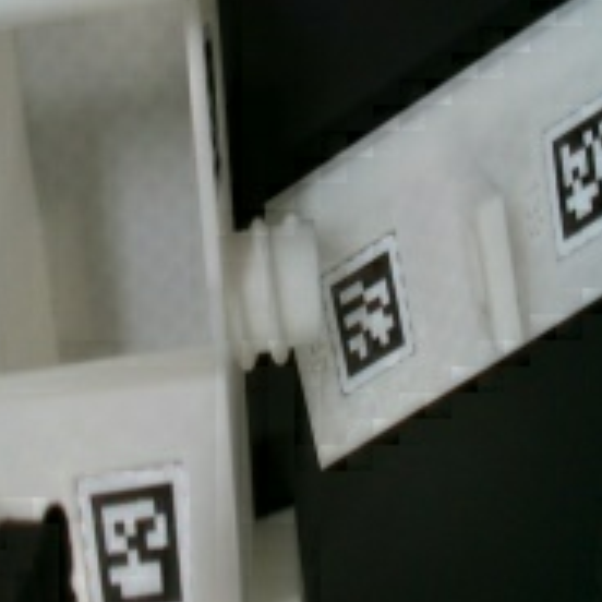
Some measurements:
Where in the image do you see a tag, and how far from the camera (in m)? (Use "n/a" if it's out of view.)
[135, 544], 0.131 m
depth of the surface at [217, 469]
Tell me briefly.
Approximately 0.127 m.
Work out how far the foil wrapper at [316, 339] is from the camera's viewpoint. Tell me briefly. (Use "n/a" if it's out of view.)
n/a
